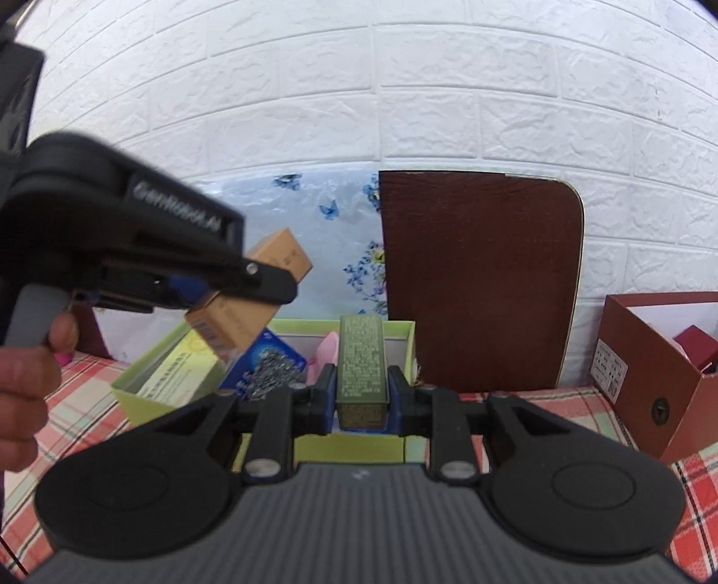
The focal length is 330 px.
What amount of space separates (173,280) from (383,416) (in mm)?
134

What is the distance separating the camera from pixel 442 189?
0.994ft

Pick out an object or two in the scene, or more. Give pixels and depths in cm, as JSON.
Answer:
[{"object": "checked cloth", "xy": [561, 404], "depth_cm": 30.3}, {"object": "white brick wall", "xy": [404, 90], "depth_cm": 29.4}, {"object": "olive carton", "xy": [362, 364], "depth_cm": 13.5}]

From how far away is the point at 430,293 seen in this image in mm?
336

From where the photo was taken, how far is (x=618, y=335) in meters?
0.281

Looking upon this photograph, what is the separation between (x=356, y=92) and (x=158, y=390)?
34.9 centimetres

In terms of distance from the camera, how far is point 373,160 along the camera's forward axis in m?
0.324

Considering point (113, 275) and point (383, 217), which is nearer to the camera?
point (113, 275)

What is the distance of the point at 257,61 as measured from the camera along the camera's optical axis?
0.984 feet

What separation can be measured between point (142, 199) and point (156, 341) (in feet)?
1.418

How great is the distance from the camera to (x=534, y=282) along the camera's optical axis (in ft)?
1.026

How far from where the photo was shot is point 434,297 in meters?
0.337

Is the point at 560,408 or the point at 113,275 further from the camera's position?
the point at 560,408

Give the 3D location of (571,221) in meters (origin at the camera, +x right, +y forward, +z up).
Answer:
(0.218, 0.287, 0.071)

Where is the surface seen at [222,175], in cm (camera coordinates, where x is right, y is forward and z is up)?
(-16.1, 35.3, 13.5)

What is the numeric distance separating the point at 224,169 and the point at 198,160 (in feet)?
0.135

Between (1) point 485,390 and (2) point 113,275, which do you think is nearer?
(2) point 113,275

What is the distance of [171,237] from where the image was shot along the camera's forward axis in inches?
3.76
